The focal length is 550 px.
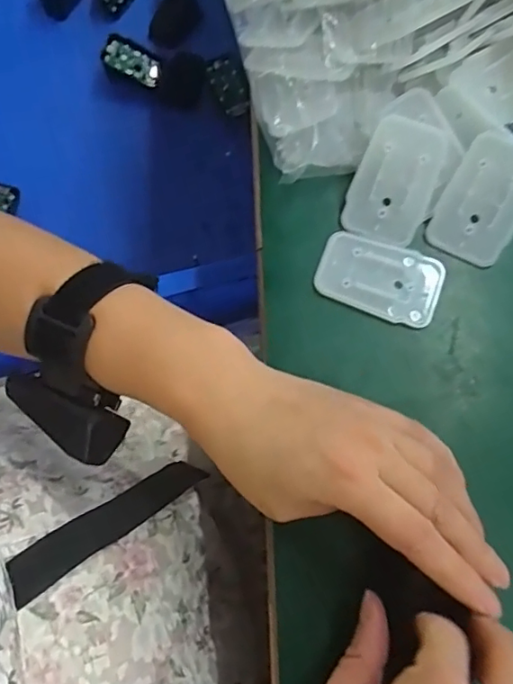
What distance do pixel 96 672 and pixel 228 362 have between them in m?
0.167

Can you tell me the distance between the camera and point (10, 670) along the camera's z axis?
0.204m

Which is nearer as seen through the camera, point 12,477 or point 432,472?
point 432,472

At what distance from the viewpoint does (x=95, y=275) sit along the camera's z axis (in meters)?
0.280

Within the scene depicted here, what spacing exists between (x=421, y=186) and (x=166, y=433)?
255mm

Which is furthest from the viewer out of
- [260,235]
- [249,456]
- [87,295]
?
[260,235]

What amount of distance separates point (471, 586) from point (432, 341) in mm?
129

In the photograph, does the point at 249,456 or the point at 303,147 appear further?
the point at 303,147

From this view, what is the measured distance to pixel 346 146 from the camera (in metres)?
0.320

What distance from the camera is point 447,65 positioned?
1.019 ft

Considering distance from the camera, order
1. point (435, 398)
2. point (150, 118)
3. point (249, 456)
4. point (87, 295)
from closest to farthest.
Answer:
point (249, 456) < point (87, 295) < point (435, 398) < point (150, 118)

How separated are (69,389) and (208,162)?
1.328 ft

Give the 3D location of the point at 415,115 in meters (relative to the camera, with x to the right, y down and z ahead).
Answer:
(0.090, -0.129, 0.311)

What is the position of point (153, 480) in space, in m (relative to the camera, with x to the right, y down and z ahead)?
(-0.068, 0.091, 0.360)

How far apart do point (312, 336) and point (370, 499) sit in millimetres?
108

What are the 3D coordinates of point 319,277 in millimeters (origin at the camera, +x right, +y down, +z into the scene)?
(36, -37, 318)

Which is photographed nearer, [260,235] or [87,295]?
[87,295]

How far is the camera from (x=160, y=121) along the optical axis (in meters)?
0.634

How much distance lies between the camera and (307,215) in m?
0.334

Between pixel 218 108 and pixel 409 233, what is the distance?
0.378 m

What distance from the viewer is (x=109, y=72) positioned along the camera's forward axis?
2.046 feet

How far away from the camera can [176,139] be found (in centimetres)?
63.1

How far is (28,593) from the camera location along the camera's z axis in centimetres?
26.9
